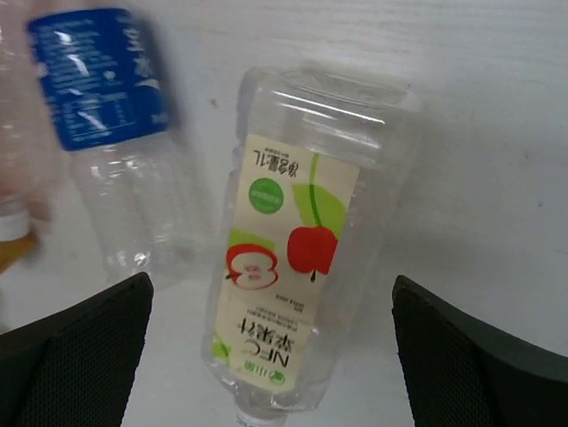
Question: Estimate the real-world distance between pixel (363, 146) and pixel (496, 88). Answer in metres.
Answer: approximately 0.099 m

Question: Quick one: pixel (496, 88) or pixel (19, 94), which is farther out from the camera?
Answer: pixel (19, 94)

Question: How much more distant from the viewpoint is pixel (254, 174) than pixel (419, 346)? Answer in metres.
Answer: approximately 0.075 m

